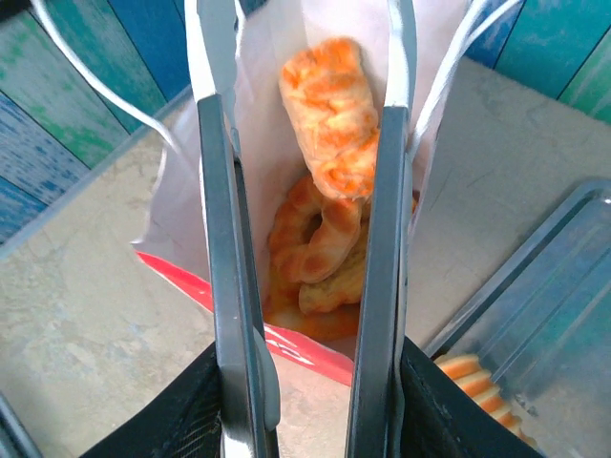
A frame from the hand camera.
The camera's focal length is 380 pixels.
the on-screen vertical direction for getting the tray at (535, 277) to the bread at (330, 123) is up
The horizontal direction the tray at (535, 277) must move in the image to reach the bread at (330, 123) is left.
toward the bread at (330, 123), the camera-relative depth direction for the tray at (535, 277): closer
